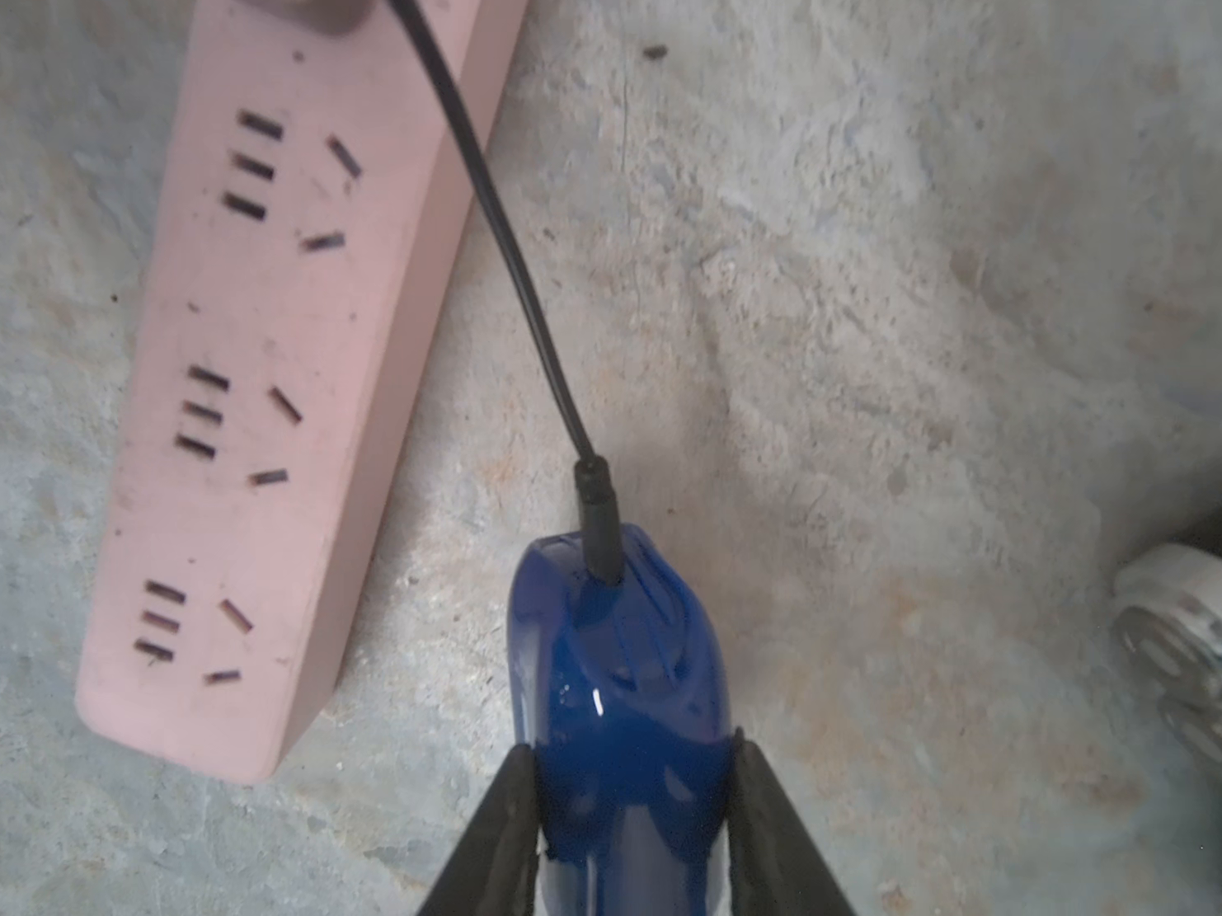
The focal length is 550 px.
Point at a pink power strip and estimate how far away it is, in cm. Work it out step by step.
Location: (314, 206)
Endpoints: (207, 773), (345, 33)
Size in the image = √((345 − 207)² + (773 − 33)²) = 753 px
Real size ≈ 13.9 cm
Depth = focal length × real size / size in the image = 550 × 13.9 / 753 = 10.2 cm
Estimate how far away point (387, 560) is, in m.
0.14
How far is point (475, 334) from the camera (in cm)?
12.8
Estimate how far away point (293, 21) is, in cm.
9.1
